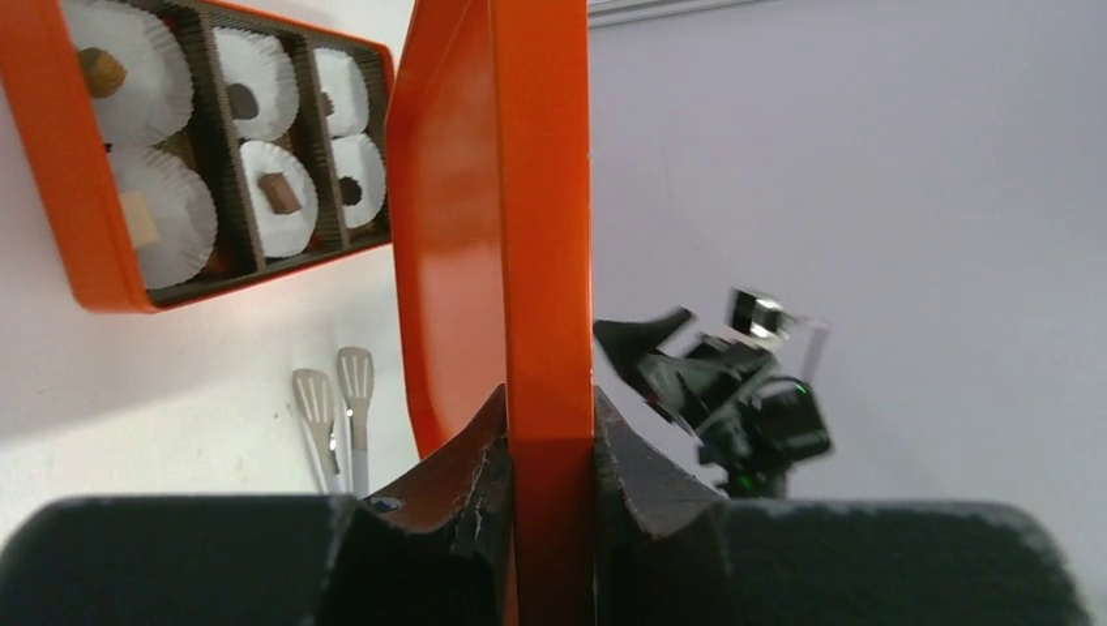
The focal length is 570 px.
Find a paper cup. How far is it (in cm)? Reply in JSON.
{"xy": [152, 172], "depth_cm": 38.3}
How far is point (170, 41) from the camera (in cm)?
38.5
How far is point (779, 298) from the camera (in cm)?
88.2
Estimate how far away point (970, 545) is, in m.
0.031
